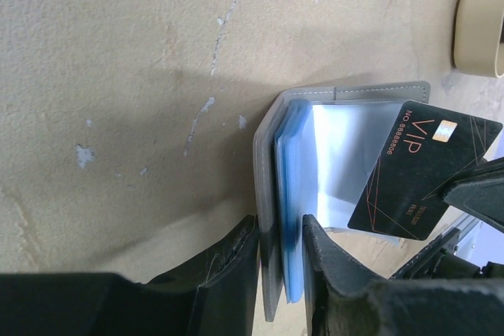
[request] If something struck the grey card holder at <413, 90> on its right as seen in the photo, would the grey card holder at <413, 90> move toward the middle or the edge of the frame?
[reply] the middle
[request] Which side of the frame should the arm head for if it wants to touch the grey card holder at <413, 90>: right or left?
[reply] right
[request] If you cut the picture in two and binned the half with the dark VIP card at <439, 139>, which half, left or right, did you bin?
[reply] right
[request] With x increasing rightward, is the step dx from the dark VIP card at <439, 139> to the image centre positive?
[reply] no
